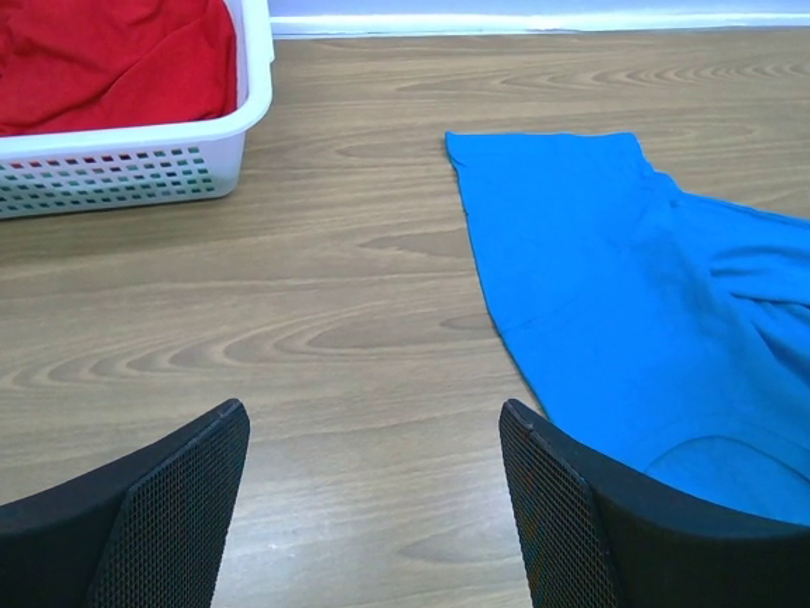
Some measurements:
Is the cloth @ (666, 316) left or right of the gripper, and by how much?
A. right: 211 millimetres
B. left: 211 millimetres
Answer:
A
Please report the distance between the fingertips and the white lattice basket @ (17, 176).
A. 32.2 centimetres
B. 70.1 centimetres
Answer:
A
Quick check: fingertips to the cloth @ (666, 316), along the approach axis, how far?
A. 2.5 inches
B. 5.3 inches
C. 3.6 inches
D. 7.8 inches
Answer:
D
